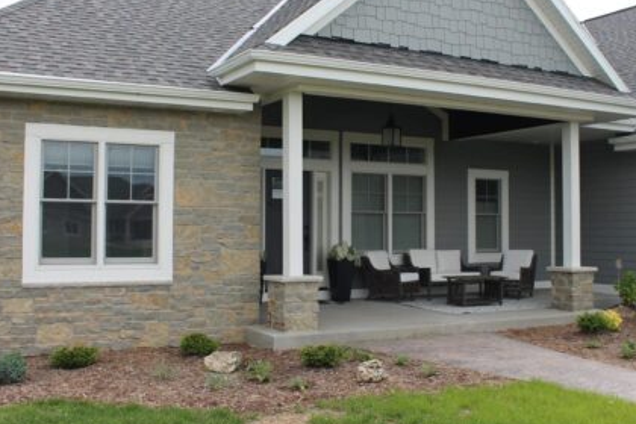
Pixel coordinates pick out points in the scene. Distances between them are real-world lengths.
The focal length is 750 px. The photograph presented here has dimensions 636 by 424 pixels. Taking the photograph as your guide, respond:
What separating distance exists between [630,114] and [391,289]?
4.59m

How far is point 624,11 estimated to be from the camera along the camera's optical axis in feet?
59.6

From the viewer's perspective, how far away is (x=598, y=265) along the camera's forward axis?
558 inches

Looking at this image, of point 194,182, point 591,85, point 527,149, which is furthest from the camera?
point 527,149

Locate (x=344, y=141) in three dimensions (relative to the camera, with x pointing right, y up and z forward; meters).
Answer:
(0.45, 1.19, 12.70)

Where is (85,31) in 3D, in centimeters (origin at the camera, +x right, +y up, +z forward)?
(-302, 235, 972)

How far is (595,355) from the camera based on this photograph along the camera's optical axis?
8.85 metres

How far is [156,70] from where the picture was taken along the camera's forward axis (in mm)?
9128

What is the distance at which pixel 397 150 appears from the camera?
43.7 feet

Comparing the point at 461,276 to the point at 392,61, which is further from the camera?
the point at 461,276

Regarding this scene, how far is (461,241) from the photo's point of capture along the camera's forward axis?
13.9m

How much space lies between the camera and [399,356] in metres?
8.21

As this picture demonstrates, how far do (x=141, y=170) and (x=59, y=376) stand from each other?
267 cm

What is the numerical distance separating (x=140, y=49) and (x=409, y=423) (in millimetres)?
6119

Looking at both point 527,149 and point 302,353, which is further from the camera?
point 527,149

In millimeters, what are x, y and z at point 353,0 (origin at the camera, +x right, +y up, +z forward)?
(464, 2755, 9725)

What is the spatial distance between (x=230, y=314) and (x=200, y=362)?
134 cm

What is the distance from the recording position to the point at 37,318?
8.44m

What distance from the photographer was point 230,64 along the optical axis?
28.6ft

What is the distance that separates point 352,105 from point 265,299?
11.8ft

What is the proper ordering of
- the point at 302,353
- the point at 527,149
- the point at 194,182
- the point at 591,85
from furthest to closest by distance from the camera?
1. the point at 527,149
2. the point at 591,85
3. the point at 194,182
4. the point at 302,353

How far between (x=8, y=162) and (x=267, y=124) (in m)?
4.45

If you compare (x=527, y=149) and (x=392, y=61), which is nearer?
(x=392, y=61)
